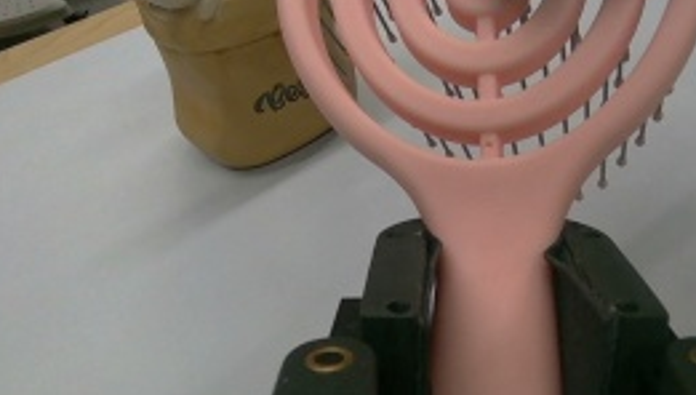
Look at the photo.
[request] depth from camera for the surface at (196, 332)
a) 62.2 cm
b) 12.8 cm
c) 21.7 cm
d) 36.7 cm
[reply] c)
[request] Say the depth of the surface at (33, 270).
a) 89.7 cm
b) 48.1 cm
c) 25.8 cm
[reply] c)
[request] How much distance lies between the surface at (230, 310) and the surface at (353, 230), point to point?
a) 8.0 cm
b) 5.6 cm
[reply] b)
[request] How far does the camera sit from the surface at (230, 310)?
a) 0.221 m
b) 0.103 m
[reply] a)
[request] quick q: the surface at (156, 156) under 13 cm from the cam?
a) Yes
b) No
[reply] b)
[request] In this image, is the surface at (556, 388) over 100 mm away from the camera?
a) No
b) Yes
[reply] a)
